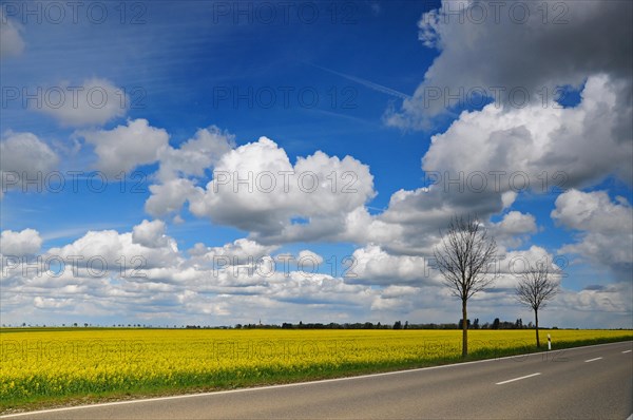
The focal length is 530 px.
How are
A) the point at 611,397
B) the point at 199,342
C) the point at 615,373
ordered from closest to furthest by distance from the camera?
the point at 611,397, the point at 615,373, the point at 199,342

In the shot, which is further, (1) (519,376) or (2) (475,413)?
(1) (519,376)

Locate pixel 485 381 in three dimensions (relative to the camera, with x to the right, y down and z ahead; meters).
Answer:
(4.88, 4.94, 15.22)

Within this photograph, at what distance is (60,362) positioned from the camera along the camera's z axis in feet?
65.4

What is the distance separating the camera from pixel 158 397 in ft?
39.4

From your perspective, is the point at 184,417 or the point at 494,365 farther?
the point at 494,365

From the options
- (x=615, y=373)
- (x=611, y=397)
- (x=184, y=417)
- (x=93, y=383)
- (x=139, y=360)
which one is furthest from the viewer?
(x=139, y=360)

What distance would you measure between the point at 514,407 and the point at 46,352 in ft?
82.8

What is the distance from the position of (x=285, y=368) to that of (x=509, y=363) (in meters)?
10.2

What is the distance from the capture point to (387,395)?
39.8 ft

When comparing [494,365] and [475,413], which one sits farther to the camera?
[494,365]

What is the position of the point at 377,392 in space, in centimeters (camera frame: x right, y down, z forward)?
(145, 435, 1262)

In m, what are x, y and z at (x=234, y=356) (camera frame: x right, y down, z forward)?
(-3.90, 6.96, 25.17)

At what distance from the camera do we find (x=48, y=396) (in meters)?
13.0

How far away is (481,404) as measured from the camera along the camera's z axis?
432 inches

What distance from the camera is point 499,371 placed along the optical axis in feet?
60.0

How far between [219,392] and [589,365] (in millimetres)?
15843

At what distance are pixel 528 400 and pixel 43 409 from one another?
10.2m

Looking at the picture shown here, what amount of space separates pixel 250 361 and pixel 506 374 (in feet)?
31.5

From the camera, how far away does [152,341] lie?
4047 cm

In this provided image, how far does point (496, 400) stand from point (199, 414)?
637cm

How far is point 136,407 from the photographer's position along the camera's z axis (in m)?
10.4

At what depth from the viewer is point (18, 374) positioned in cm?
1582
